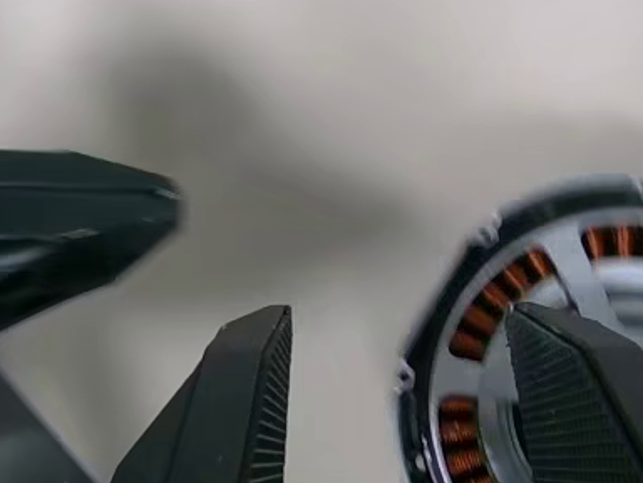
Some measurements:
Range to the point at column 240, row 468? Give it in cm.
approximately 6.4 cm

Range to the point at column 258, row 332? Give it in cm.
approximately 9.7 cm

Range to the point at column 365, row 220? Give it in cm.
approximately 17.0 cm

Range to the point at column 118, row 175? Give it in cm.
approximately 10.6 cm

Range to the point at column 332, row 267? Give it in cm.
approximately 16.6 cm

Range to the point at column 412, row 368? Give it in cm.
approximately 12.1 cm

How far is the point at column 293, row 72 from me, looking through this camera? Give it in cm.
approximately 19.0 cm

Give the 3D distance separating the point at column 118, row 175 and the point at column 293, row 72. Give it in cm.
approximately 9.6 cm

